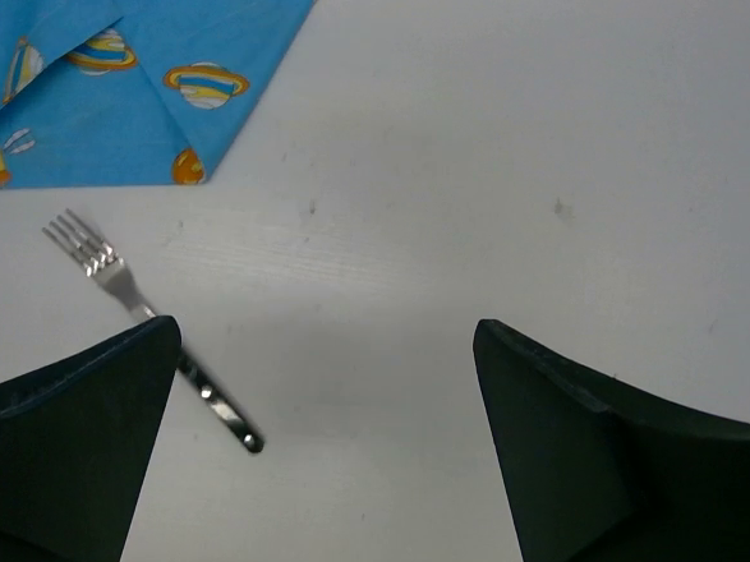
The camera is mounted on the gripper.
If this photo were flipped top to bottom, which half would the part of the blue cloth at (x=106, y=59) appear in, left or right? left
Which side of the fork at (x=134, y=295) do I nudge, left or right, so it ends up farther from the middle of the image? right
